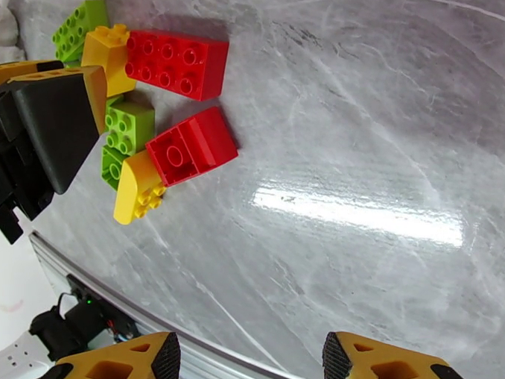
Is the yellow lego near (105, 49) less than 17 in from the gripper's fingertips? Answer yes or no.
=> yes
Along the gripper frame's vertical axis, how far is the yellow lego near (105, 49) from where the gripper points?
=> up 3.4 in
